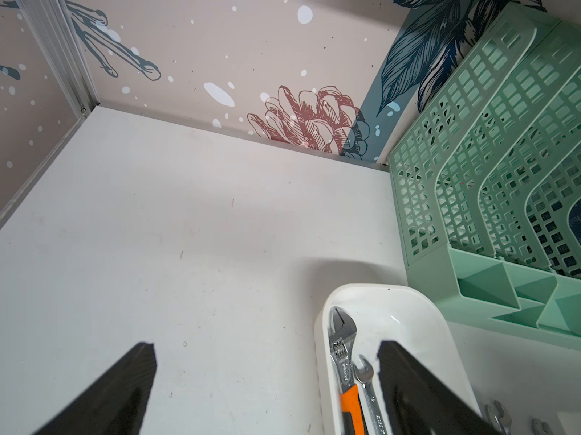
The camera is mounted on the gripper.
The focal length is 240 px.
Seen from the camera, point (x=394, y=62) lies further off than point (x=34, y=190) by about 10.9 cm.
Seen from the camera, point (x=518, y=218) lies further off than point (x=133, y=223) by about 9.8 cm.
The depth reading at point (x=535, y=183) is 43.8 cm.
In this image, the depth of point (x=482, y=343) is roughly 40.1 cm.
